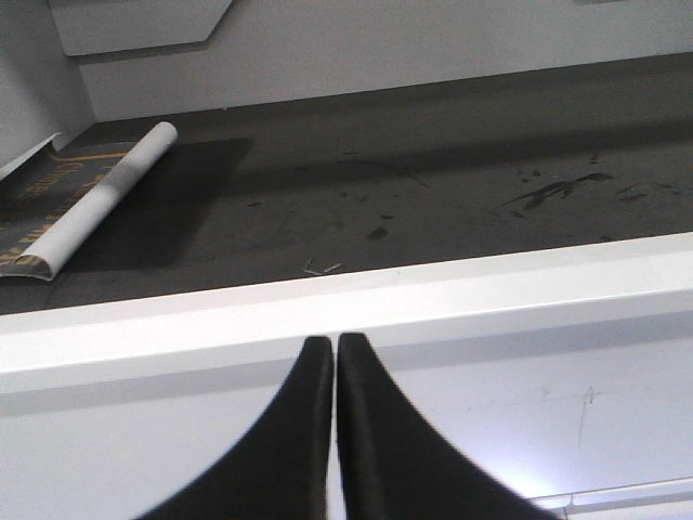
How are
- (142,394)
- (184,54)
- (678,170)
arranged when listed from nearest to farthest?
(142,394) → (678,170) → (184,54)

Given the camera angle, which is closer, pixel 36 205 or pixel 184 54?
pixel 36 205

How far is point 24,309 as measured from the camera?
0.451 metres

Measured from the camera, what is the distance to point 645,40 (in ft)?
3.445

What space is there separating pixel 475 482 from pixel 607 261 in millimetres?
375

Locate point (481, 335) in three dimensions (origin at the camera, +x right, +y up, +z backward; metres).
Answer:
(0.104, -0.068, -0.375)

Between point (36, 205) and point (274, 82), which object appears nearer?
point (36, 205)

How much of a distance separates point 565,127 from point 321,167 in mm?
340

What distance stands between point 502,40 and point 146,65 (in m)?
0.684

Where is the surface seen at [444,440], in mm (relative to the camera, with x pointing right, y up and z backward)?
(15, -28, -75)

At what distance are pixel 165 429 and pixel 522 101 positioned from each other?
0.740 m

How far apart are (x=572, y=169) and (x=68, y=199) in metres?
0.608

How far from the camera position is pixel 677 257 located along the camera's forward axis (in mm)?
389

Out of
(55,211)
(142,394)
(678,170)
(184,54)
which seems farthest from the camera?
(184,54)

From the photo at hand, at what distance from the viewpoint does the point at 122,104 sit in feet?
3.446

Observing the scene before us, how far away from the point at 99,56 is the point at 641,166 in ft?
3.010

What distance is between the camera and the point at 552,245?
0.461 metres

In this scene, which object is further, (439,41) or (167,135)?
(439,41)

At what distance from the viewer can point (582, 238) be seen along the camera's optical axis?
1.522 feet

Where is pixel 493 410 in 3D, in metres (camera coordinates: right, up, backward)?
(0.124, -0.134, -0.417)

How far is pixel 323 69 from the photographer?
103.9cm

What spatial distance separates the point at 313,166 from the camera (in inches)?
27.65

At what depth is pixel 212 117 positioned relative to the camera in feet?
3.281
